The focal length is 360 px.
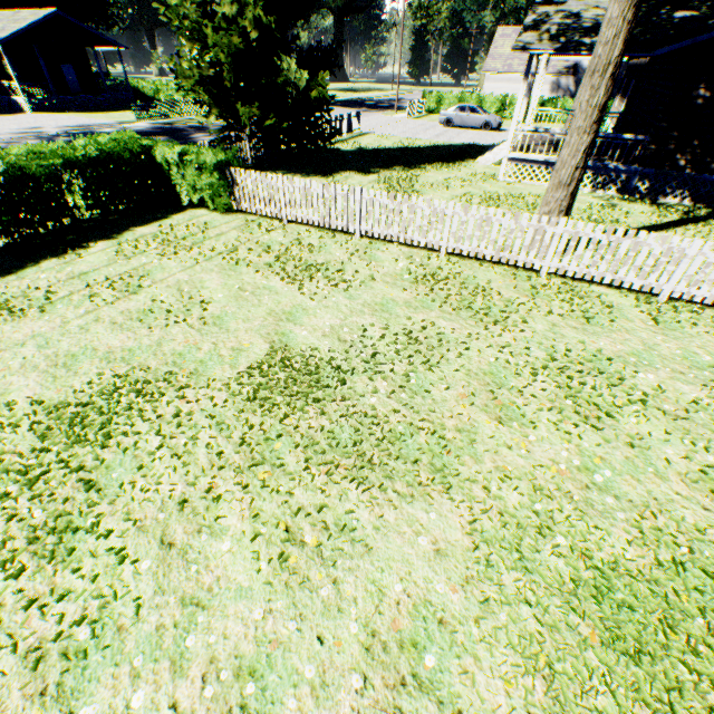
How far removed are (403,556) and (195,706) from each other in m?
2.09

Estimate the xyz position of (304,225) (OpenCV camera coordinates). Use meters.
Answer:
(-1.65, -4.08, 11.11)

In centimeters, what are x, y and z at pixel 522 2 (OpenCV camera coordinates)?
(2737, -5851, 5897)

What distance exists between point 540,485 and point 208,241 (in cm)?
980

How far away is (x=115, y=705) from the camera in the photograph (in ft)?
9.24

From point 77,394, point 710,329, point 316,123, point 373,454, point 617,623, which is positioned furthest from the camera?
point 316,123

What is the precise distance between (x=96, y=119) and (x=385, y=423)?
36.9 metres

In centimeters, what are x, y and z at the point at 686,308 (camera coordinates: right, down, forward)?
(703, -103, 761)

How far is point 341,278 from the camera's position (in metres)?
8.45

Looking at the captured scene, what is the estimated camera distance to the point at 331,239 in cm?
1033

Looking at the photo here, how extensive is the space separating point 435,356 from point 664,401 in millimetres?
3544

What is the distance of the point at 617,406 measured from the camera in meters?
5.41

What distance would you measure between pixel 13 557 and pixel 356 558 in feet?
11.3

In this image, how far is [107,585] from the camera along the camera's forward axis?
3387 mm

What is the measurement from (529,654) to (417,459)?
6.82ft

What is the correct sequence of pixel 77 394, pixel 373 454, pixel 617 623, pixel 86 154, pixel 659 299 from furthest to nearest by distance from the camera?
1. pixel 86 154
2. pixel 659 299
3. pixel 77 394
4. pixel 373 454
5. pixel 617 623

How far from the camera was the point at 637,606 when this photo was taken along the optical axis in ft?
11.2

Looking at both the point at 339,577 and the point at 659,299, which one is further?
the point at 659,299

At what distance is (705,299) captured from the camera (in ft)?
24.9

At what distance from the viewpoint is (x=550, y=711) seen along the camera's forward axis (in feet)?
9.35

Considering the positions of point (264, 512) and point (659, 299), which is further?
point (659, 299)

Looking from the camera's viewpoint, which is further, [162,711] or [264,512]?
[264,512]

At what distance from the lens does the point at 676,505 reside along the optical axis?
13.9ft
